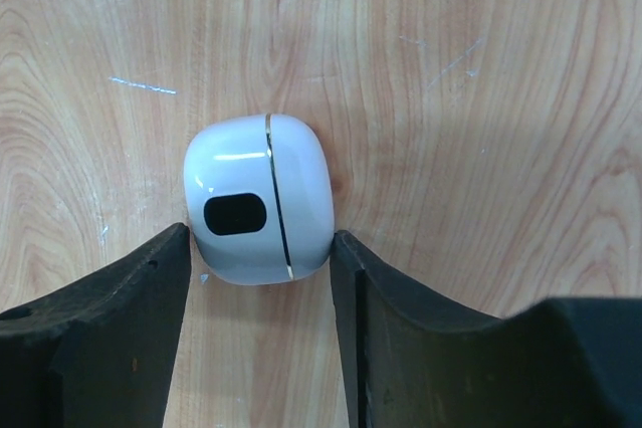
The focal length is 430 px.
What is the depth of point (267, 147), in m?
0.13
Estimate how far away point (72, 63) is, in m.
0.14
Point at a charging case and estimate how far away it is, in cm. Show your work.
Position in the image: (254, 168)
Opposite edges: (247, 116), (271, 282)
Size in the image = sqrt((271 - 247)**2 + (282 - 116)**2) = 168 px
True size ~ 5.3 cm
Distance from the camera = focal length * true size / size in the image = 430 * 5.3 / 168 = 13.6 cm
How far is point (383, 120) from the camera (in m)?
0.14
